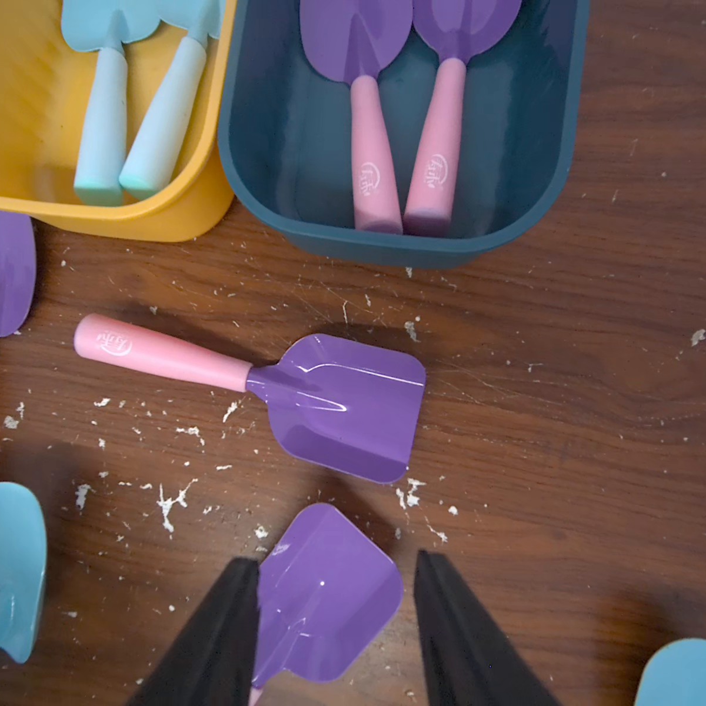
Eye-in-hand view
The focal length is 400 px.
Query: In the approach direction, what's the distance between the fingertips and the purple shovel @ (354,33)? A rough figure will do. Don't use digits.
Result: Twenty-five centimetres
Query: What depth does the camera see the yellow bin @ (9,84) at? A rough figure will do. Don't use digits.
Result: Twenty-five centimetres
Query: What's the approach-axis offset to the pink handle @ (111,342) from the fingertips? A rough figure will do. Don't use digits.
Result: Fifteen centimetres
